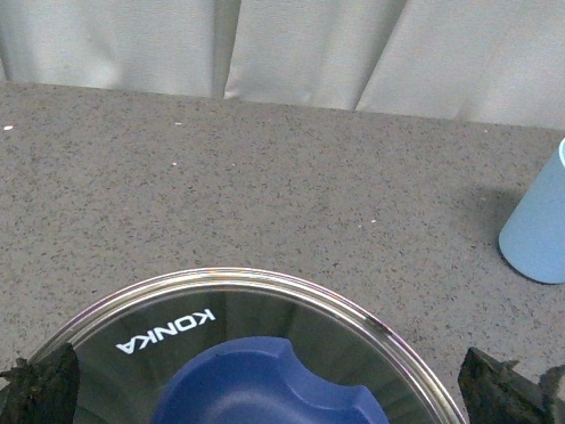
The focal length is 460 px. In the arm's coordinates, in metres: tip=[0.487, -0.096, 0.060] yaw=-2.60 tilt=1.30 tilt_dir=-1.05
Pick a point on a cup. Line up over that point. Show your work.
Cup: pixel (543, 238)
Spot straight below the gripper: (260, 391)
Offset right in the picture ≈ 0.210 m
Offset up in the picture ≈ 0.170 m
Picture right, in the arm's axes = (cos(yaw), sin(yaw)) = (cos(-2.60), sin(-2.60)) = (-0.857, -0.516)
Picture up, in the arm's axes = (-sin(yaw), cos(yaw)) = (0.516, -0.857)
Move = offset right × picture right + offset up × picture up = 0.210 × (-0.857, -0.516) + 0.170 × (0.516, -0.857) = (-0.092, -0.254) m
New position = tip + move = (0.487, -0.096) + (-0.092, -0.254) = (0.395, -0.350) m
Distance to move = √((-0.092)² + (-0.254)²) = 0.270 m
Lined up already (within 0.02 m)? 0.270 ≥ 0.02, so no
